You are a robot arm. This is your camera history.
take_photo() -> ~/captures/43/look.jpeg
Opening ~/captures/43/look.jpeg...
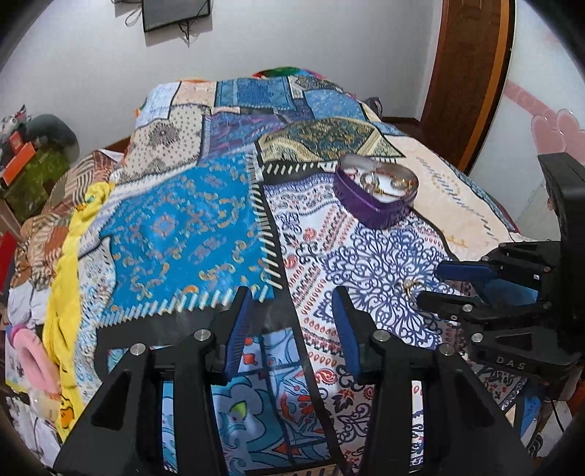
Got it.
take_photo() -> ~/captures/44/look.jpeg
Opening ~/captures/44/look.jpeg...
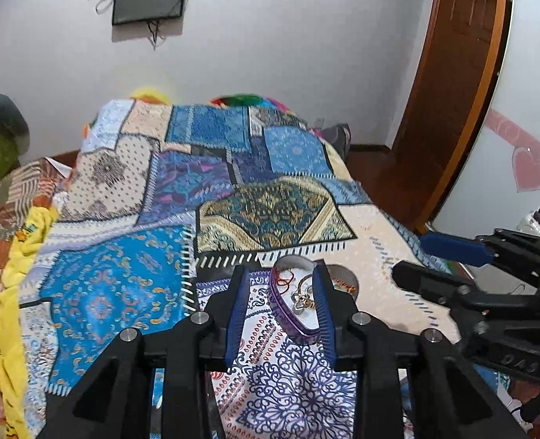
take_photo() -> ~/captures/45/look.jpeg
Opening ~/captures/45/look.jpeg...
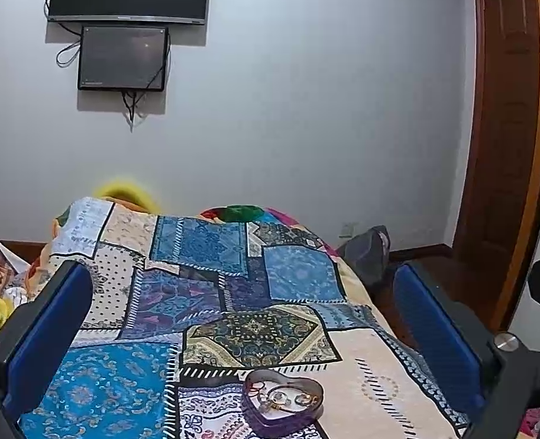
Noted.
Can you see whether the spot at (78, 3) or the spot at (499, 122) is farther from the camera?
the spot at (499, 122)
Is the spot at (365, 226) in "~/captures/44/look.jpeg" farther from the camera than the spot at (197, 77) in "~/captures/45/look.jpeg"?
no
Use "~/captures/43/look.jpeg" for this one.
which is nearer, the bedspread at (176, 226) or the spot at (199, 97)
the bedspread at (176, 226)
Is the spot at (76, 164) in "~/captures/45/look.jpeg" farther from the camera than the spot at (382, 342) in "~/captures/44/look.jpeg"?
yes
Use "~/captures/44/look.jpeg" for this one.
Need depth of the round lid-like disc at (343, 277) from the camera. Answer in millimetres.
roughly 267 mm
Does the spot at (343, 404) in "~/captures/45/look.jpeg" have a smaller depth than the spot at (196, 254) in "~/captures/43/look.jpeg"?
no
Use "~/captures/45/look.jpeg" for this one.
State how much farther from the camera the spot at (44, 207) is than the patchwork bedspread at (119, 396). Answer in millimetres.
roughly 1088 mm
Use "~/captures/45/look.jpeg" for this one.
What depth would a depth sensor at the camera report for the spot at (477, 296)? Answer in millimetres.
roughly 1868 mm
